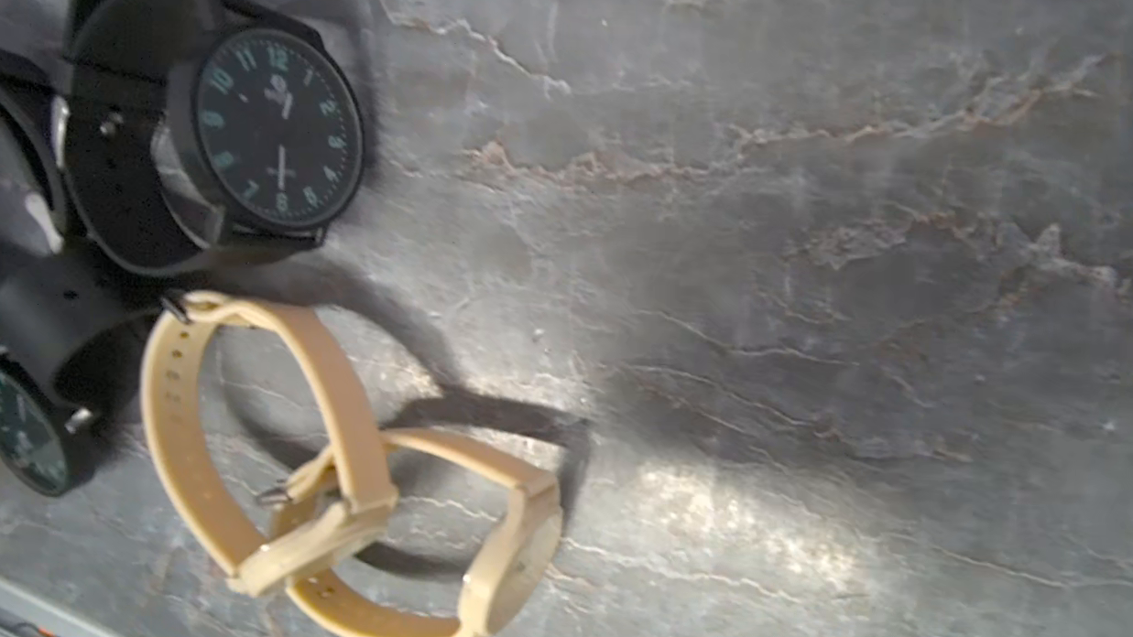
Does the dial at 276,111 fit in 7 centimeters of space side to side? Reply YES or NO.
YES
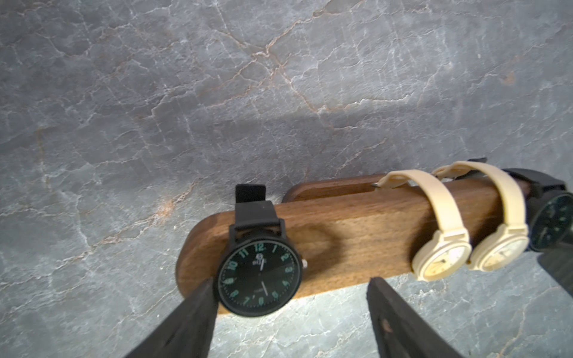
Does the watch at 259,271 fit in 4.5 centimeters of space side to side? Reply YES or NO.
YES
